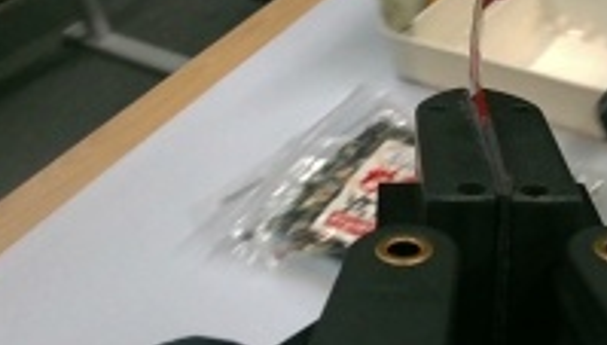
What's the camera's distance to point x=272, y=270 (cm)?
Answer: 44.0 centimetres
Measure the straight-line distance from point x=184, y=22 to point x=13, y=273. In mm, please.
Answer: 1672 millimetres
